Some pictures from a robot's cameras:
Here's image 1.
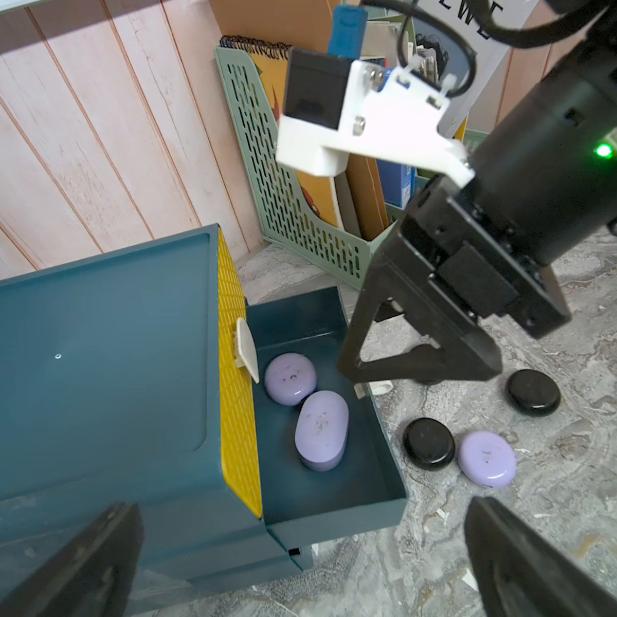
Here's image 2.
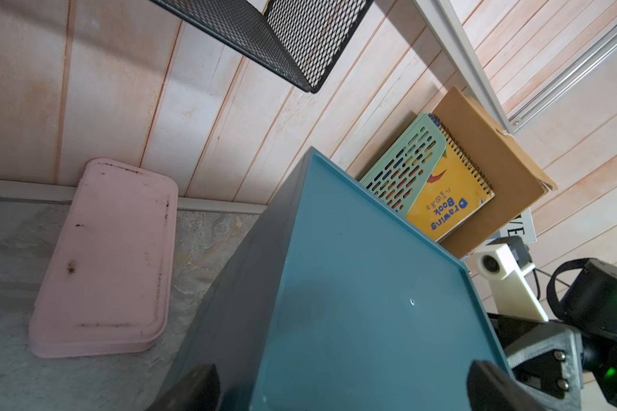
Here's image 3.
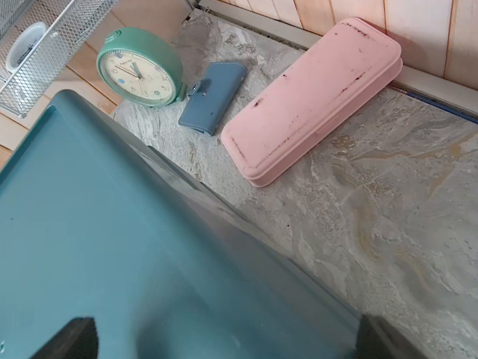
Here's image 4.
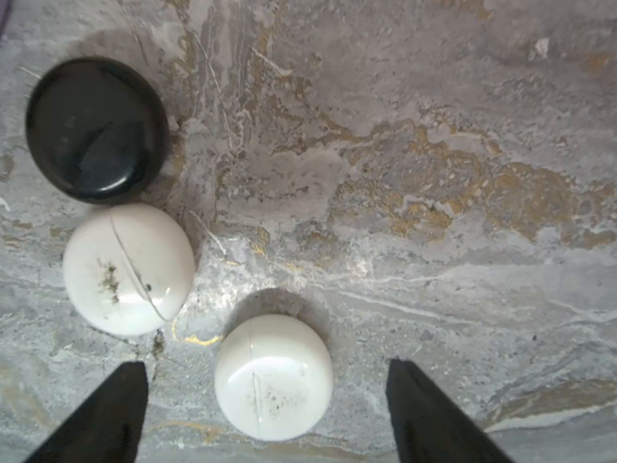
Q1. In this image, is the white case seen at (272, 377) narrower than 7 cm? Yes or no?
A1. yes

